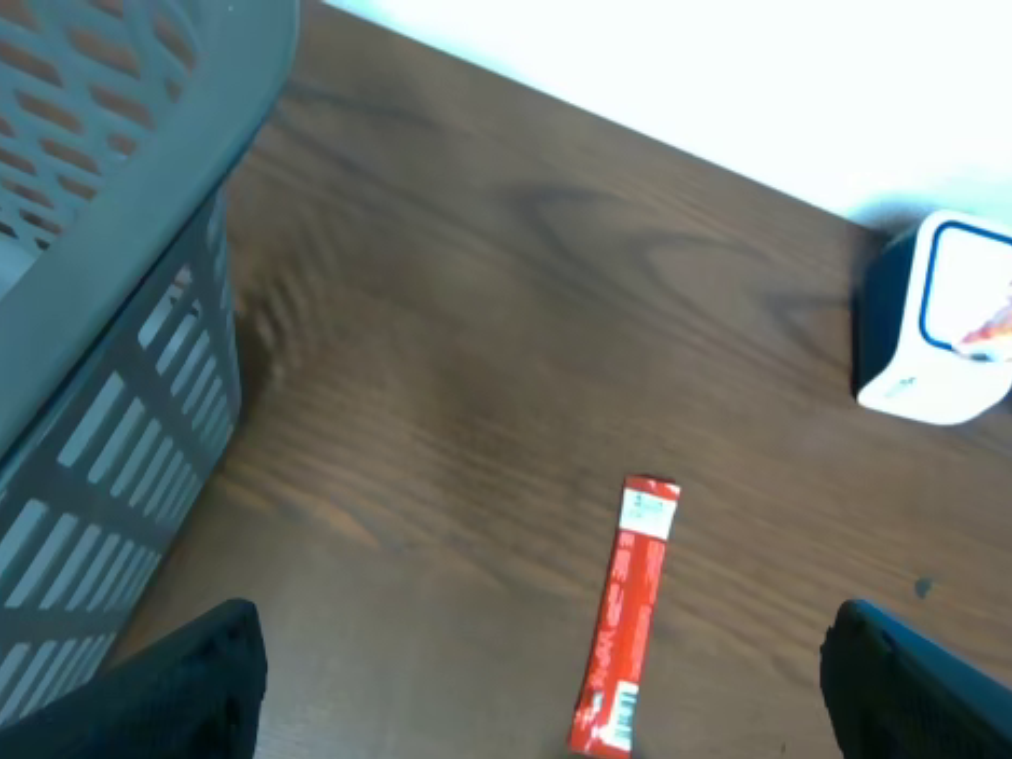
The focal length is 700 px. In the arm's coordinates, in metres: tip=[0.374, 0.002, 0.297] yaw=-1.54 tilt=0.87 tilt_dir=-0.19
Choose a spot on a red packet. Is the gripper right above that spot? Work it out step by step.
Red packet: at (603, 729)
Where the gripper would land: (395, 660)
Gap right in the image ~ 0.114 m
Gap up in the image ~ -0.035 m
Image right, in the arm's axes = (cos(yaw), sin(yaw)) = (cos(-1.54), sin(-1.54)) = (0.031, -1.000)
Image up, in the arm's axes = (-sin(yaw), cos(yaw)) = (1.000, 0.031)
Move = gap right * image right + gap up * image up = 0.114 * (0.031, -1.000) + (-0.035) * (1.000, 0.031) = (-0.031, -0.115) m
Target = tip + move = (0.374, 0.002) + (-0.031, -0.115) = (0.343, -0.113) m
Length of the move = sqrt((-0.031)**2 + (-0.115)**2) = 0.119 m
Lined up (within 0.02 m)? 0.119 >= 0.02, so no
